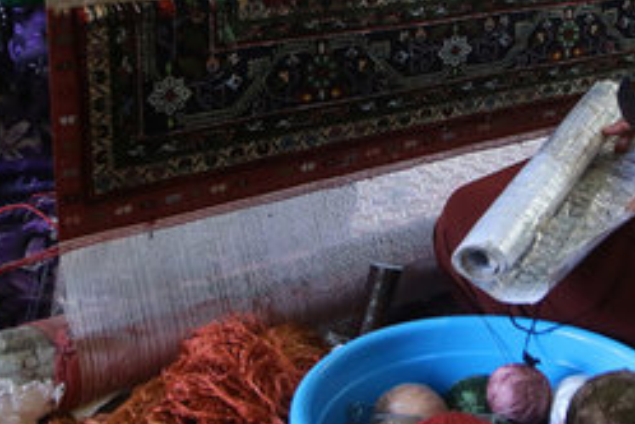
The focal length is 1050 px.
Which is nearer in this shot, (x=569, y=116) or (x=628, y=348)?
(x=628, y=348)

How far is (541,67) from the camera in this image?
5.52 feet

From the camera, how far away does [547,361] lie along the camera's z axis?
4.49 ft

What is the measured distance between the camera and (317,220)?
61.6 inches

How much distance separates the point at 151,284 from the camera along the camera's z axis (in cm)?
144

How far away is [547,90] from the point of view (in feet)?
5.61

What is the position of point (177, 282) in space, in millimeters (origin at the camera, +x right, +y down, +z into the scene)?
(-188, 92, 1454)

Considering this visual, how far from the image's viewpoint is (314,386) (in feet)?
4.10

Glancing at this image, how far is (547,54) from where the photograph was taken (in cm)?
168

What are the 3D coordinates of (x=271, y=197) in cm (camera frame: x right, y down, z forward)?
(-6, -2, 150)

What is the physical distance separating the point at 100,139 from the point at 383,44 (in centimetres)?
43

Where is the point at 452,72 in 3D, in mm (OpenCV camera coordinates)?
(206, -211, 1579)

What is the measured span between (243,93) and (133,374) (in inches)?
15.8

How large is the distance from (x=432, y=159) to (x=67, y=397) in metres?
0.63

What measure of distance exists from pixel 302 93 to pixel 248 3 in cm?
16

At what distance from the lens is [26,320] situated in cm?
149

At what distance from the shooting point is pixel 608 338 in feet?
4.39

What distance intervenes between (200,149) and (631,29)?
0.82 metres

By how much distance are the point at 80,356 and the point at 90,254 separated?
0.45 feet
